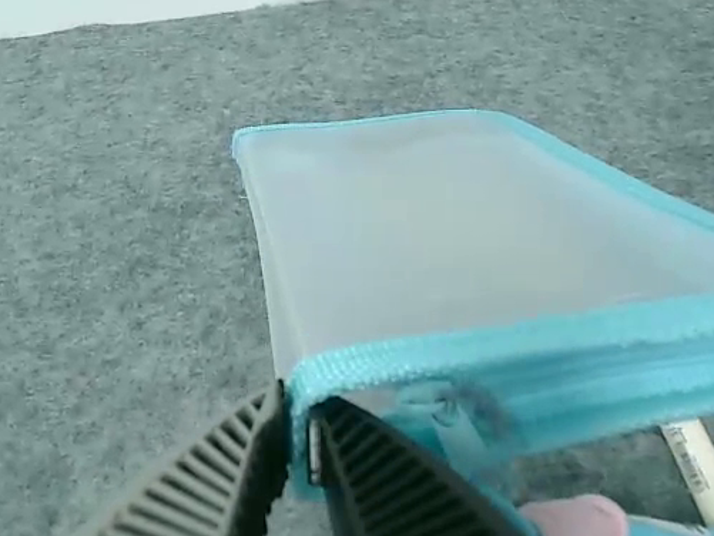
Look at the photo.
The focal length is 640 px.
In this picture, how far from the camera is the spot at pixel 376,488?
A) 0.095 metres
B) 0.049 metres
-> A)
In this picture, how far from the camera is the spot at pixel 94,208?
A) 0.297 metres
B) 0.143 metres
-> A)
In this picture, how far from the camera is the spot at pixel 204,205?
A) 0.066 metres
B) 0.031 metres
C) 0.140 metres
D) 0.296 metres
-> D)
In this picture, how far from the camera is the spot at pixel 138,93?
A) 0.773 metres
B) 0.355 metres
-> B)
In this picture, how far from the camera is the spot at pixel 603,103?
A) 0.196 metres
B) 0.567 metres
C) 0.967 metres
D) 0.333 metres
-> D)
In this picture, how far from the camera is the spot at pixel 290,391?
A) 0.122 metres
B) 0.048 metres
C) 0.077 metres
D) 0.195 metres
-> A)
